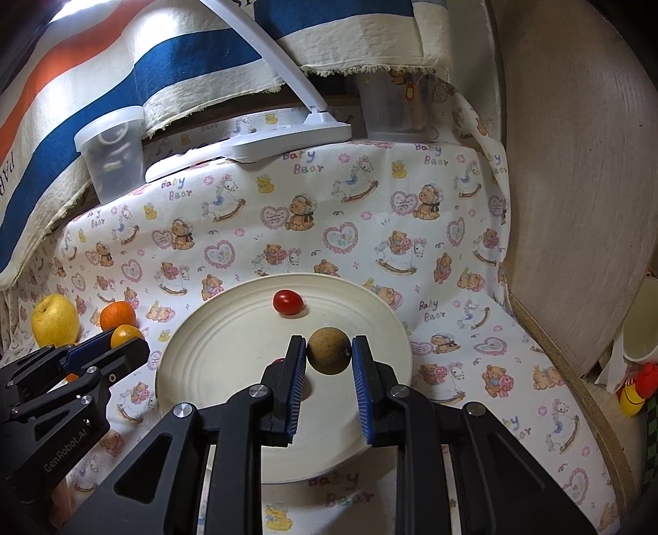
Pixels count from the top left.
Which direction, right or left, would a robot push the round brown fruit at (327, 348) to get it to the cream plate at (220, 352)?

left

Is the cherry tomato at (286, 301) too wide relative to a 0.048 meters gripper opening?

no

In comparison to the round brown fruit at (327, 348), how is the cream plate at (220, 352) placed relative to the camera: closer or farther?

farther

